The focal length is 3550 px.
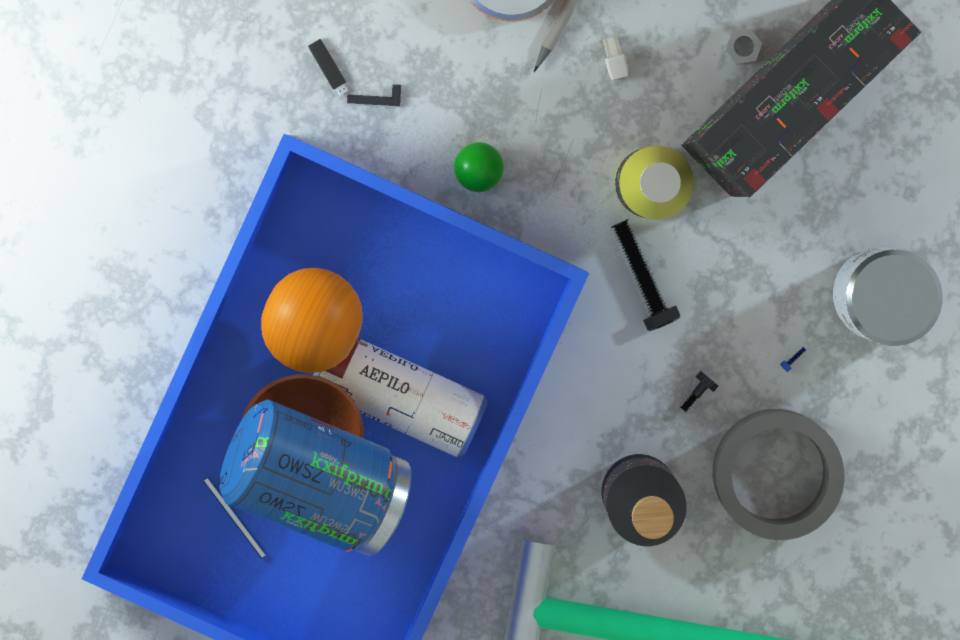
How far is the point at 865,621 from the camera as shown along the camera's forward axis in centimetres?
283.0

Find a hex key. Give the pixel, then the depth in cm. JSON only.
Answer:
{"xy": [378, 99], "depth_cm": 280.8}

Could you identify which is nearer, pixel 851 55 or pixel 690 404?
pixel 851 55

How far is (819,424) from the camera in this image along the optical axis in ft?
9.265

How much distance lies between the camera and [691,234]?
281.8cm

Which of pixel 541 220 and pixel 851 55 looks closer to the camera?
pixel 851 55

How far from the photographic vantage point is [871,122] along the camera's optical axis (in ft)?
9.236

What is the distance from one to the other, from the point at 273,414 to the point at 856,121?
1.730ft

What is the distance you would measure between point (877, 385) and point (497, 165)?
13.83 inches

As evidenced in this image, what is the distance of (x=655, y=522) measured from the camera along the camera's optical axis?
102.18 inches

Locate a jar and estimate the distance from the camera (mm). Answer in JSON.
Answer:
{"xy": [315, 479], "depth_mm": 2676}

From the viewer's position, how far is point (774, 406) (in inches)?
111.16

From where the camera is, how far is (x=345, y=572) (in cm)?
282.6

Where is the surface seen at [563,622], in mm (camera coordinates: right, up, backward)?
(66, -239, -2805)

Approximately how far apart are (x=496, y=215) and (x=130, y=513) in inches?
14.79

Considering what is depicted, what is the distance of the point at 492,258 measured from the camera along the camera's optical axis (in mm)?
2816

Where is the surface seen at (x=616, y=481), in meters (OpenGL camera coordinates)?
(0.104, -0.123, -2.693)

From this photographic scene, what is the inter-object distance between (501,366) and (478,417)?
0.065 m
